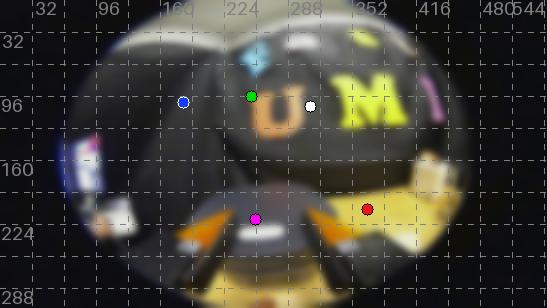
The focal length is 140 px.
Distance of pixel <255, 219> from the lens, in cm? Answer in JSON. {"answer_cm": 15.2}
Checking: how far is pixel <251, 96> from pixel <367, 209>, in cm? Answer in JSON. {"answer_cm": 84.4}
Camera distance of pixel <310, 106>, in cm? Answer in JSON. {"answer_cm": 57.7}
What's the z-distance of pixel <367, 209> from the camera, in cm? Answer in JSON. {"answer_cm": 37.3}
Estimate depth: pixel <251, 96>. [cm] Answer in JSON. {"answer_cm": 71.0}
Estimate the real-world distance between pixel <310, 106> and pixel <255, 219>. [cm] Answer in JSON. {"answer_cm": 58.6}
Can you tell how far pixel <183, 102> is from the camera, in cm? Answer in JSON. {"answer_cm": 65.2}
